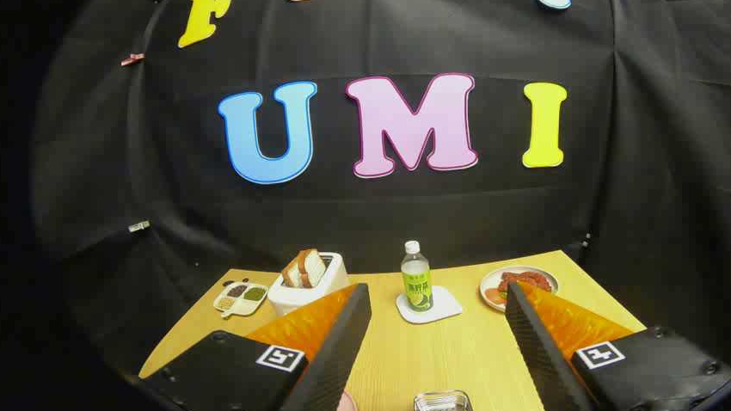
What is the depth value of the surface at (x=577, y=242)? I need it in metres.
0.807 metres
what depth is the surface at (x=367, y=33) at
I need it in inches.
26.3 inches
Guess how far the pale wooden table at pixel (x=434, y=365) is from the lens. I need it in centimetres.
44.7 centimetres
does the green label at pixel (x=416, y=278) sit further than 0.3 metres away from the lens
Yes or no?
yes
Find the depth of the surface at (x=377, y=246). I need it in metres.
0.887 metres
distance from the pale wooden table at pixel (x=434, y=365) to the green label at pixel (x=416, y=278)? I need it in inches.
8.6 inches
